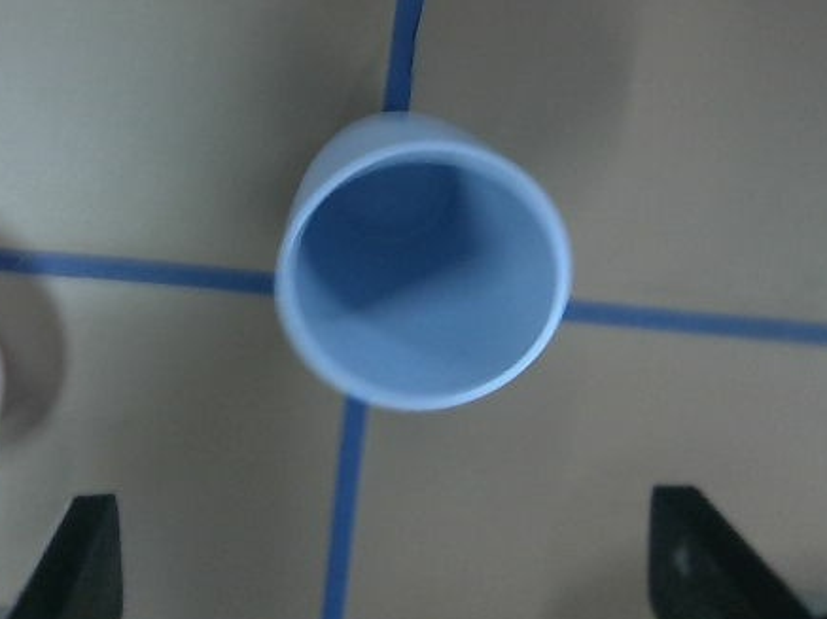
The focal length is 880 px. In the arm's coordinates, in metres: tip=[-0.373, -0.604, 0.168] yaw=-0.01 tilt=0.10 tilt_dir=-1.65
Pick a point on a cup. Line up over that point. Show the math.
Cup: pixel (424, 267)
Going straight down, the gripper lands at: (347, 246)
Gap right in the picture ~ 0.028 m
Gap up in the picture ~ -0.005 m
Picture right, in the arm's axes = (cos(yaw), sin(yaw)) = (cos(-0.01), sin(-0.01)) = (1.000, -0.010)
Picture up, in the arm's axes = (-sin(yaw), cos(yaw)) = (0.010, 1.000)
Move = gap right * picture right + gap up * picture up = 0.028 * (1.000, -0.010) + (-0.005) * (0.010, 1.000) = (0.028, -0.005) m
New position = tip + move = (-0.373, -0.604) + (0.028, -0.005) = (-0.345, -0.609) m
Distance to move = sqrt(0.028**2 + (-0.005)**2) = 0.028 m
Lined up before the move (within 0.02 m)? 0.028 >= 0.02, so no
